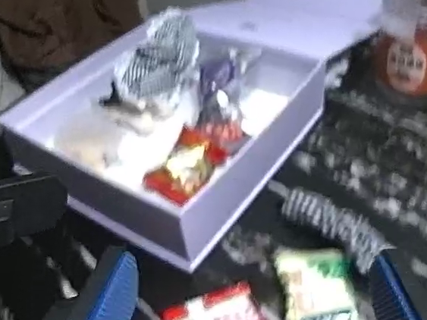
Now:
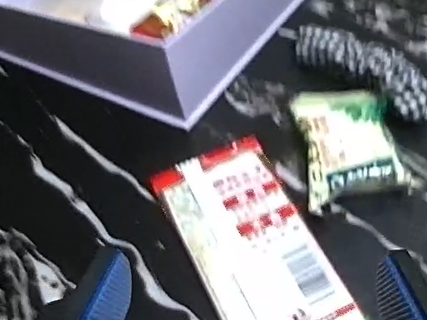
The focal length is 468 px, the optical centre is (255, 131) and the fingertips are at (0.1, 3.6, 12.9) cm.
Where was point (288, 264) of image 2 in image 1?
out of view
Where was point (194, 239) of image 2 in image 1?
out of view
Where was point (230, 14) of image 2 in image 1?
[230, 180]
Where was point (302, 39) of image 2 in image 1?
[287, 201]
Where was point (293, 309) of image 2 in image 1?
out of view
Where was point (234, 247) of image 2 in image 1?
out of view
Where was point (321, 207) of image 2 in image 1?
out of view
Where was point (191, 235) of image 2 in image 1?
out of view
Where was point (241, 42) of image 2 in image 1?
[238, 198]
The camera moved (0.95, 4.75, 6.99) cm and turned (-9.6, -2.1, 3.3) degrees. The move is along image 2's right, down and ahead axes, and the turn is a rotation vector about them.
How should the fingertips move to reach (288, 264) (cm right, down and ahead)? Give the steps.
Match in image 1: out of view, so can't triangulate
Depth ≈ 19.3 cm
Right of the camera = (x - centre x) × depth / focal length = (288 - 255) × 19.3 / 468 = 1.4 cm
Down from the camera = (y - centre y) × depth / focal length = (264 - 131) × 19.3 / 468 = 5.5 cm
From the fingertips = (right, down, depth) - fingertips = (1.4, 5.5, 19.3) - (0.1, 3.6, 12.9) = (1.3, 1.9, 6.4) cm
If I closed now, would that point be between the fingertips? no
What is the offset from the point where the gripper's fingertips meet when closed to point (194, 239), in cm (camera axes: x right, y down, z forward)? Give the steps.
Match in image 1: out of view, so can't triangulate
Depth ≈ 20.8 cm
Right of the camera = (x - centre x) × depth / focal length = (194 - 255) × 20.8 / 468 = -2.7 cm
Down from the camera = (y - centre y) × depth / focal length = (239 - 131) × 20.8 / 468 = 4.8 cm
From the fingertips = (right, down, depth) - fingertips = (-2.7, 4.8, 20.8) - (0.1, 3.6, 12.9) = (-2.8, 1.2, 7.9) cm
If I closed now, would that point be between the fingertips? no
